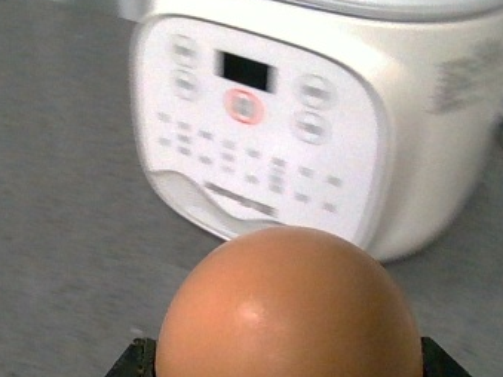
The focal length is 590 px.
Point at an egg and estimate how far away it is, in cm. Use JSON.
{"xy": [290, 365], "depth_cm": 7.7}
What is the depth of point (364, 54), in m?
0.249
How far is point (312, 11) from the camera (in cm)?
25.6
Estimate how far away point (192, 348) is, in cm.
8.2
